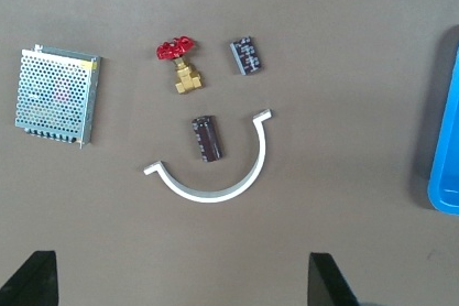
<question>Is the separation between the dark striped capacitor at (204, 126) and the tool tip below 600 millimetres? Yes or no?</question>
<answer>yes</answer>
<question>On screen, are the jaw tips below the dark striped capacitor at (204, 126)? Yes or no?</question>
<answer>yes</answer>
